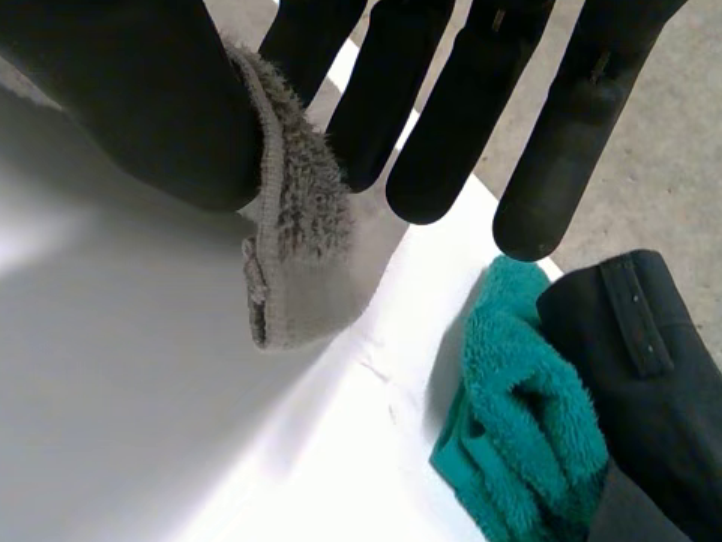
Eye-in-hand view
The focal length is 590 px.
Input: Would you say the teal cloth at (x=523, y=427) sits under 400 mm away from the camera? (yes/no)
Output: yes
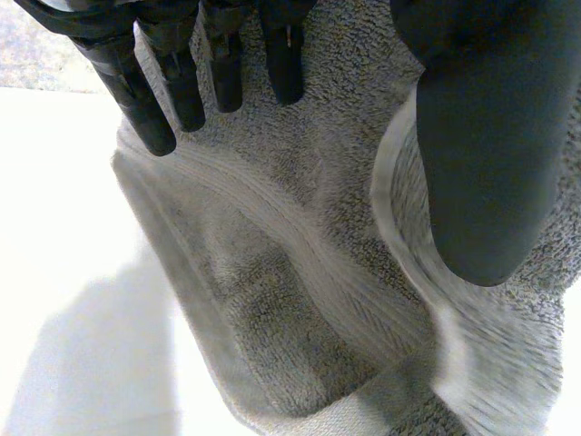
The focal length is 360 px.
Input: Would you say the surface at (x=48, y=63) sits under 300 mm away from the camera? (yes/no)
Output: no
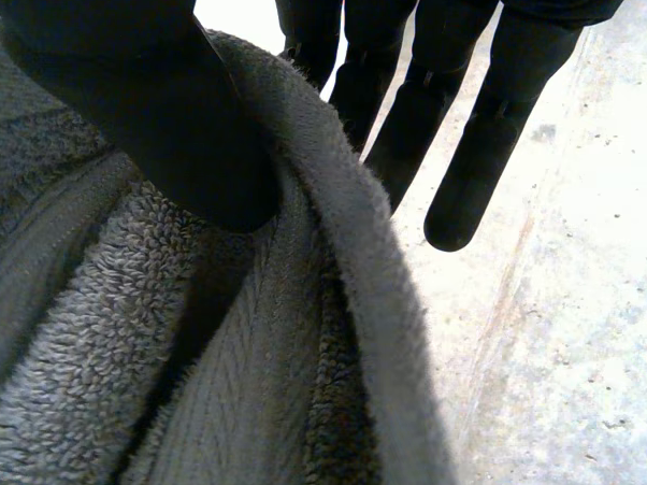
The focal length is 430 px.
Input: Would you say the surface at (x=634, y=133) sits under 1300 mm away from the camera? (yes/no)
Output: yes
